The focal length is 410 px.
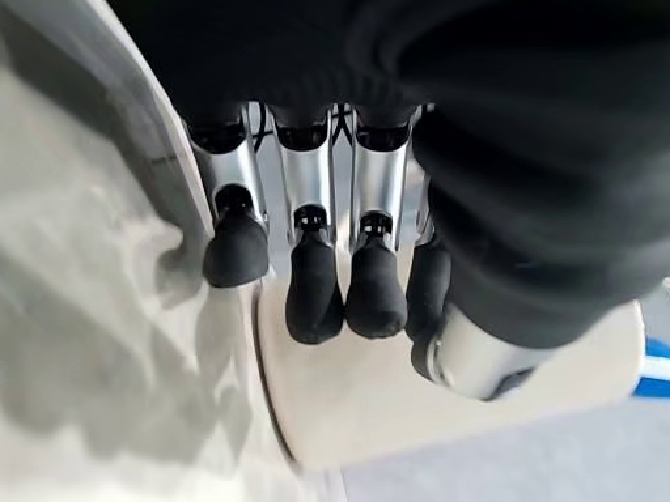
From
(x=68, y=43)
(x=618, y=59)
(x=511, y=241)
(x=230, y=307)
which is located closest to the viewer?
(x=618, y=59)

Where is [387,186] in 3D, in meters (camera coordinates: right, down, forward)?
(0.017, -0.021, 0.133)

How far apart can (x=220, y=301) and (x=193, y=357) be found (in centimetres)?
3.4

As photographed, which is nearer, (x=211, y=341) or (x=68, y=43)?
(x=68, y=43)

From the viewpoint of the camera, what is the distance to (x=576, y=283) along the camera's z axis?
0.205ft

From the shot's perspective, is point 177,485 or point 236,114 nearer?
point 177,485

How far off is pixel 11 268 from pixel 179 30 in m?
0.04

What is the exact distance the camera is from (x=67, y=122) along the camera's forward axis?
83 millimetres

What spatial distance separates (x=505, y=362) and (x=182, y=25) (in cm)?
8.9

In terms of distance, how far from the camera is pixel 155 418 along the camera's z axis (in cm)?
8.9

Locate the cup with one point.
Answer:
[368,401]

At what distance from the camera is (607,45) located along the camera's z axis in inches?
1.65

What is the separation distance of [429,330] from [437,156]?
0.217 feet

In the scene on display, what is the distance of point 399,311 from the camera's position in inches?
4.69

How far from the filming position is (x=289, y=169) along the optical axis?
13.4 centimetres

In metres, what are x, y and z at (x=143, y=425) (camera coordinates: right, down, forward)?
(-0.040, 0.037, 0.084)

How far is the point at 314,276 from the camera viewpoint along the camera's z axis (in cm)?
13.0

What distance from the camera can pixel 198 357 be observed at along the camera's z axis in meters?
0.12
